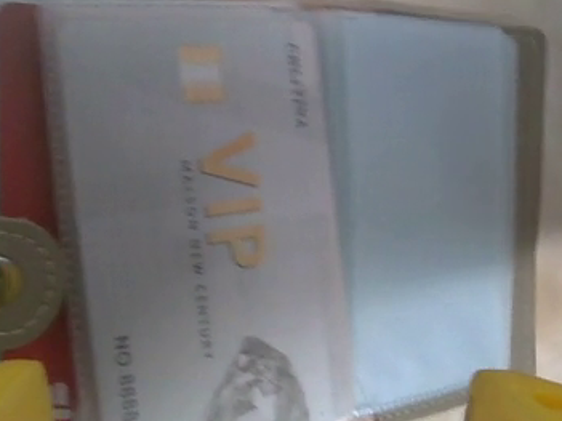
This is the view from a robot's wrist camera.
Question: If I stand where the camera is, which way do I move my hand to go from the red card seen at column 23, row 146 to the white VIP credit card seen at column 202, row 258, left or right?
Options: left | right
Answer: right

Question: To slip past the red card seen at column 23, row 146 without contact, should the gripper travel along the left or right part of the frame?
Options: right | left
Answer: right

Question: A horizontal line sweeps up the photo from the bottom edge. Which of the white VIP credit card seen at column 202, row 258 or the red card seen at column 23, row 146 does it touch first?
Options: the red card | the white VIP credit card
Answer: the white VIP credit card

